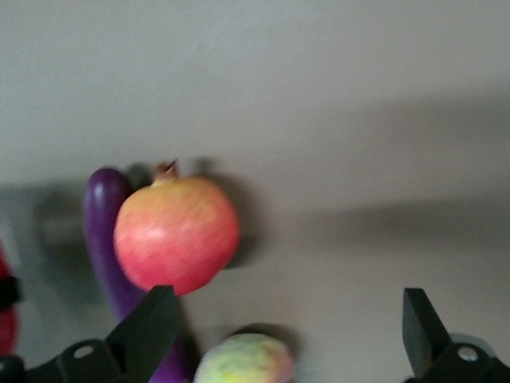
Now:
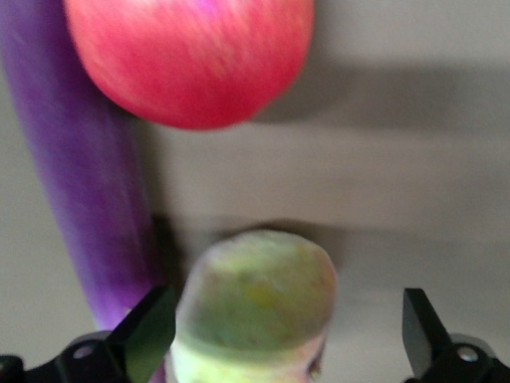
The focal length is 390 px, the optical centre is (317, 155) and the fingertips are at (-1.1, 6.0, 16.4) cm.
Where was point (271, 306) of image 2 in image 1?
[237, 382]
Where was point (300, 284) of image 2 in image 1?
[255, 368]
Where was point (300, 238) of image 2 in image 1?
[263, 336]
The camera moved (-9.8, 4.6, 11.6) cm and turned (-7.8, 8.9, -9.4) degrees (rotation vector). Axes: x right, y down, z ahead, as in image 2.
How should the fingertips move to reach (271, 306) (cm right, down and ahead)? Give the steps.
Match in image 1: (237, 382)
Lens distortion: small
Corrected for the turn = (237, 382) rotated by (7.8, -8.9, 9.4) degrees = (147, 305)
Shift in x = 147 - 271 = -124 px
Pixels from centre = 147 - 317 = -170 px
Depth = (focal length * move right - pixels from centre * move ahead) / shift = (390 * (-9.8) - (-170) * 11.6) / (-124) = (-3822 - (-1972)) / (-124) = -1850 / (-124) = 14.9 cm
Right of the camera = (x - centre x) * depth / focal length = (271 - 317) * 14.9 / 390 = -1.8 cm
Down from the camera = (y - centre y) * depth / focal length = (306 - 155) * 14.9 / 390 = 5.8 cm
Offset = (right, down, depth) - fingertips = (-1.8, 5.8, 14.9) - (-1.1, 6.0, 16.4) = (-0.7, -0.2, -1.5) cm
If I closed now, would that point be between the fingertips? yes
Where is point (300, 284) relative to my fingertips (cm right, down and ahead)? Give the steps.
Match in image 1: (255, 368)
Lens distortion: small
Corrected for the turn = (255, 368) rotated by (7.8, -8.9, 9.4) degrees = (167, 294)
Shift in x = 167 - 300 = -133 px
Pixels from centre = 167 - 317 = -150 px
Depth = (focal length * move right - pixels from centre * move ahead) / shift = (390 * (-9.8) - (-150) * 11.6) / (-133) = (-3822 - (-1740)) / (-133) = -2082 / (-133) = 15.7 cm
Right of the camera = (x - centre x) * depth / focal length = (300 - 317) * 15.7 / 390 = -0.7 cm
Down from the camera = (y - centre y) * depth / focal length = (284 - 155) * 15.7 / 390 = 5.2 cm
Offset = (right, down, depth) - fingertips = (-0.7, 5.2, 15.7) - (-1.1, 6.0, 16.4) = (0.4, -0.8, -0.7) cm
If I closed now, would that point be between the fingertips? yes
